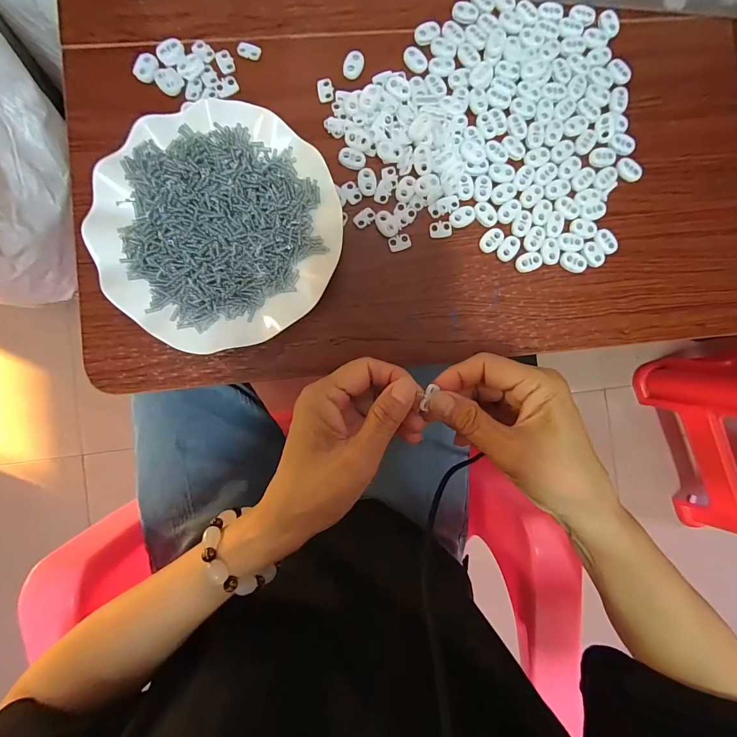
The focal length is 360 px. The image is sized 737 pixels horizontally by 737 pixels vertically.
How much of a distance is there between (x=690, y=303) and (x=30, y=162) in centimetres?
84.1

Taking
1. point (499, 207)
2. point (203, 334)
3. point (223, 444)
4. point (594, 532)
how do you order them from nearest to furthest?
point (594, 532) < point (203, 334) < point (499, 207) < point (223, 444)

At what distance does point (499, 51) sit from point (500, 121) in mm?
60

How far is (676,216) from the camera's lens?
0.314m

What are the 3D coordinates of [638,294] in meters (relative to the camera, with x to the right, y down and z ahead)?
(0.235, -0.065, 0.312)

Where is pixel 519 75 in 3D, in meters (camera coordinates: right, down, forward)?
(0.129, -0.251, 0.303)

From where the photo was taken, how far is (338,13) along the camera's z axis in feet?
1.011

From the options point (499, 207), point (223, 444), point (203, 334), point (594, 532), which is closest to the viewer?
point (594, 532)

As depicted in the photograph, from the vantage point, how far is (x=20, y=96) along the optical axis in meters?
0.499

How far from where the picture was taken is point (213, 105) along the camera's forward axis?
0.277 metres

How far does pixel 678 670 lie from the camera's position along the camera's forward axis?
252 millimetres

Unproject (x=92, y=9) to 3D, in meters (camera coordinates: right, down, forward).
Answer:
(-0.231, -0.300, 0.294)

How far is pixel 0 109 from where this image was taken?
49.1 cm

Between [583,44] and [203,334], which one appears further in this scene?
[583,44]

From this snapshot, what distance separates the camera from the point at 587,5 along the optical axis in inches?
12.04

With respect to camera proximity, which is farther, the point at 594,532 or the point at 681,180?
the point at 681,180

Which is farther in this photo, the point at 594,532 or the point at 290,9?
the point at 290,9

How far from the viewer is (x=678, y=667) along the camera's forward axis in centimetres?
25.1

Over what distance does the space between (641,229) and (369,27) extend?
0.298 meters

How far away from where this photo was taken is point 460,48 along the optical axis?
302mm

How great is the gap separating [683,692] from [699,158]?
1.362ft

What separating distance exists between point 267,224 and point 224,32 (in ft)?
0.589

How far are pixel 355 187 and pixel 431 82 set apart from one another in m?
0.111
